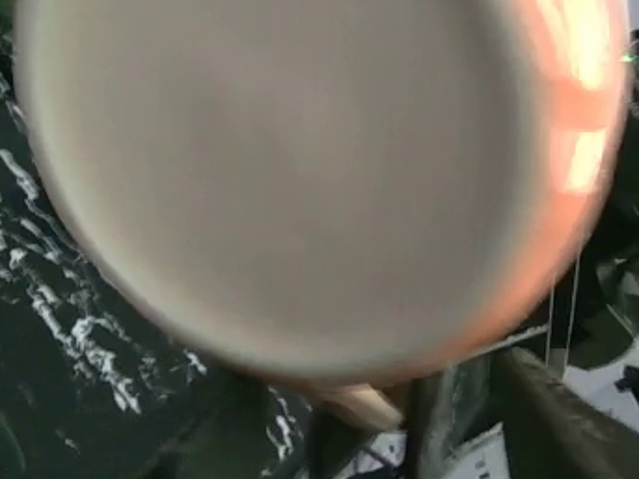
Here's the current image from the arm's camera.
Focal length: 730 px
Tell me how far the end effector's fingertips are from the handle stub at pixel <356, 405>. Answer in cm. Answer in JSON. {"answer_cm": 1.1}
